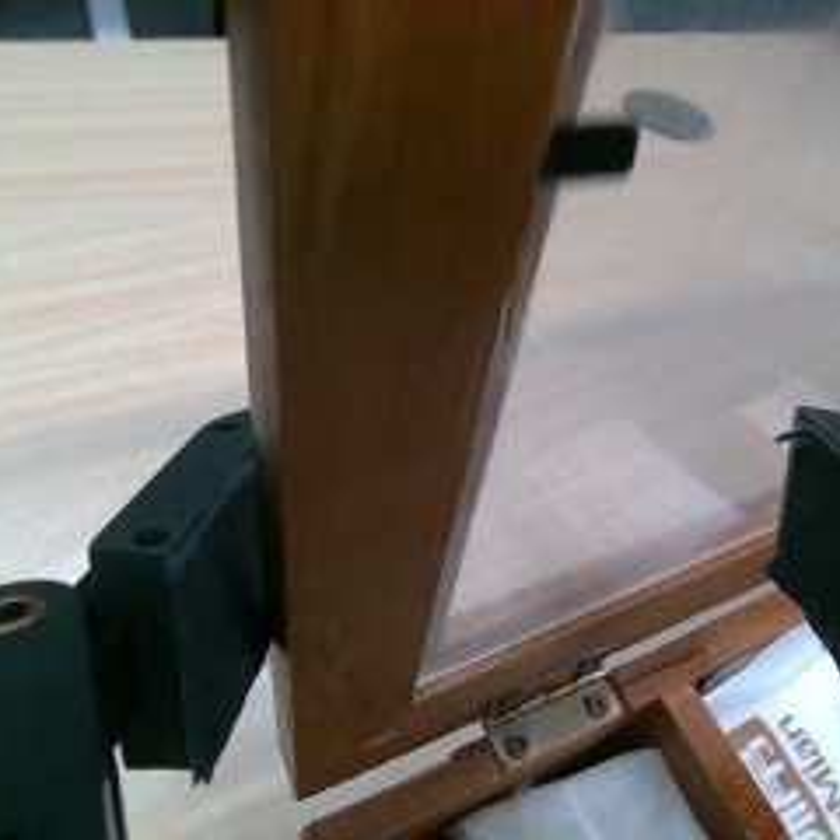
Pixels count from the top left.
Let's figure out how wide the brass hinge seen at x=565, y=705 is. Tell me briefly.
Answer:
Around 0.4 inches, I'd say.
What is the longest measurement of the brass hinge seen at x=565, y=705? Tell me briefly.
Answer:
0.9 inches, roughly.
